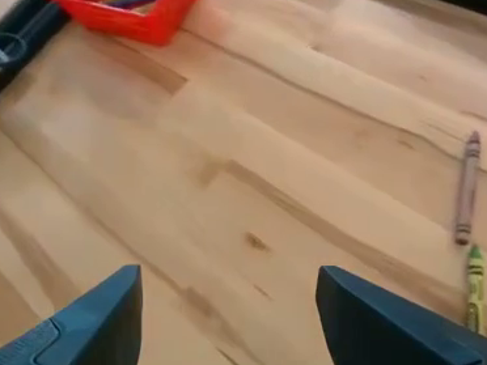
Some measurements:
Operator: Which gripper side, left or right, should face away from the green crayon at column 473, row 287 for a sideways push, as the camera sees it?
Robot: Left.
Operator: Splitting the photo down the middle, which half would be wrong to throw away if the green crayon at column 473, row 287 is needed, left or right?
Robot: Right.
